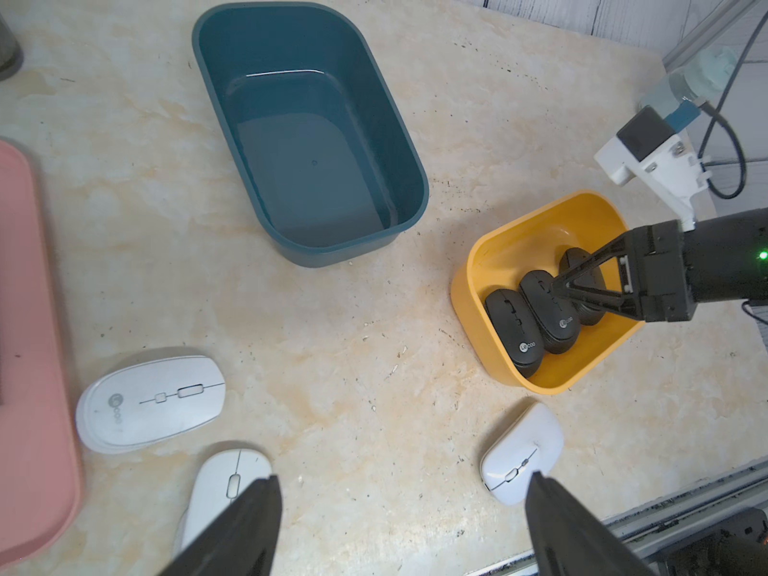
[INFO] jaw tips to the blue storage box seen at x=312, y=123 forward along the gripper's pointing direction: 35 centimetres
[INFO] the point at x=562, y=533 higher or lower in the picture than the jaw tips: lower
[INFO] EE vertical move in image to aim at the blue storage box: up
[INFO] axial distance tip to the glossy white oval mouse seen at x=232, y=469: 11 centimetres
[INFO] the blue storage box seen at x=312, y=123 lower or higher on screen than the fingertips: higher
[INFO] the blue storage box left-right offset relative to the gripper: 9 centimetres left
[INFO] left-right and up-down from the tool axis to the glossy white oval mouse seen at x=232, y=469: 13 centimetres left and 13 centimetres down
